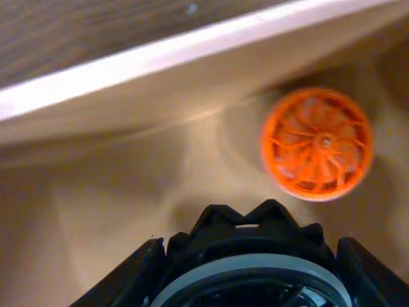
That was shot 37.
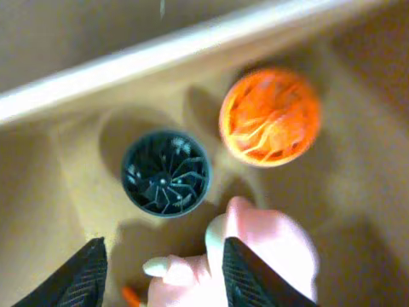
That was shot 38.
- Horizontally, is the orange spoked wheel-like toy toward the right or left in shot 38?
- Right
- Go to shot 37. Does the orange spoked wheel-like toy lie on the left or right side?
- Right
